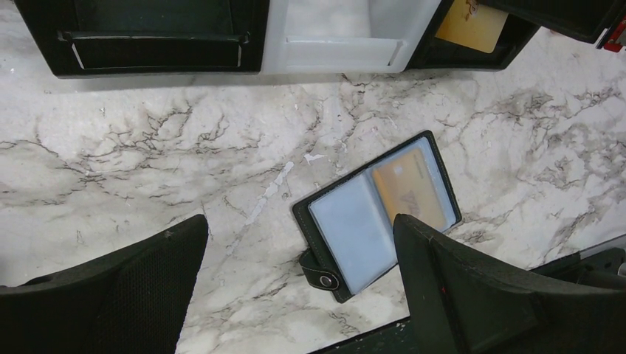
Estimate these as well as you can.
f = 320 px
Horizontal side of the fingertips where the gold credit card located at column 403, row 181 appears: right
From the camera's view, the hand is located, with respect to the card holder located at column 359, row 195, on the left.
